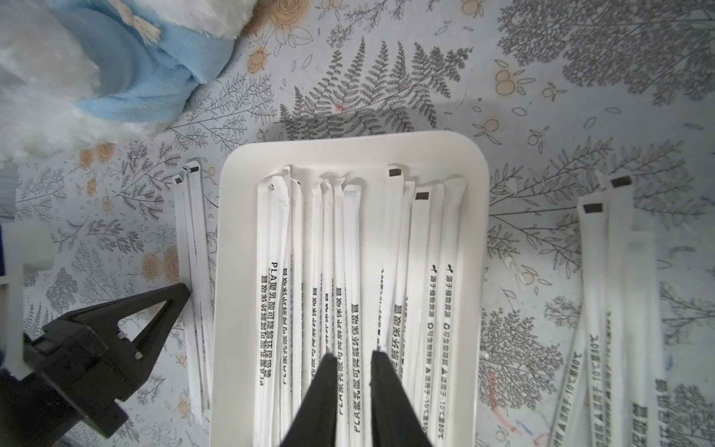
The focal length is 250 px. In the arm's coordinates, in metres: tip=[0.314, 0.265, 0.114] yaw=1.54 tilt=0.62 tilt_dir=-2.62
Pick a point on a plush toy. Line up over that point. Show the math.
Plush toy: pixel (105, 66)
Where the gripper would land: (398, 306)
Offset right in the image ≈ -0.172 m
Offset up in the image ≈ 0.147 m
Image right, in the arm's axes = (cos(yaw), sin(yaw)) = (cos(1.54), sin(1.54)) = (0.031, 1.000)
Image up, in the arm's axes = (-sin(yaw), cos(yaw)) = (-1.000, 0.031)
Move = offset right · image right + offset up · image up = -0.172 · (0.031, 1.000) + 0.147 · (-1.000, 0.031) = (-0.152, -0.167) m
Target = tip + move = (0.314, 0.265) + (-0.152, -0.167) = (0.162, 0.098) m
Length of the move = √((-0.152)² + (-0.167)²) = 0.226 m
Already lined up (within 0.02 m)? 0.226 ≥ 0.02, so no
